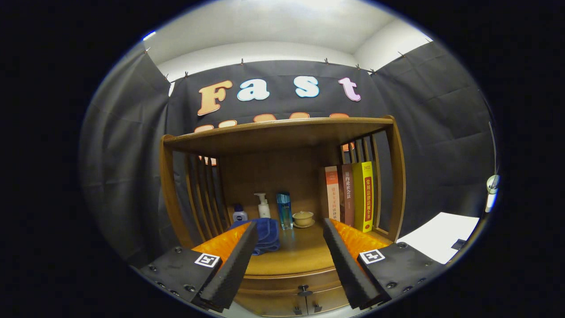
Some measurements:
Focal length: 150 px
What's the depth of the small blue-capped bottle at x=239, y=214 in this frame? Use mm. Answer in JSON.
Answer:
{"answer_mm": 542}
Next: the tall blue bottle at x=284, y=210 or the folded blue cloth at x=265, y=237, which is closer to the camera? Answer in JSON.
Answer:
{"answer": "folded blue cloth"}
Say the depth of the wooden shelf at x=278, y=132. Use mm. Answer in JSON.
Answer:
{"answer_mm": 320}
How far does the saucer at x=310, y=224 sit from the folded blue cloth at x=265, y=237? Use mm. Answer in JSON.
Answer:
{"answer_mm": 218}
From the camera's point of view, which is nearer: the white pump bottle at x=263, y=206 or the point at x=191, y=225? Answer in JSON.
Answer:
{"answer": "white pump bottle at x=263, y=206"}
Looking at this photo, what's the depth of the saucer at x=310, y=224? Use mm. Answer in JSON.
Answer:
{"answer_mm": 516}
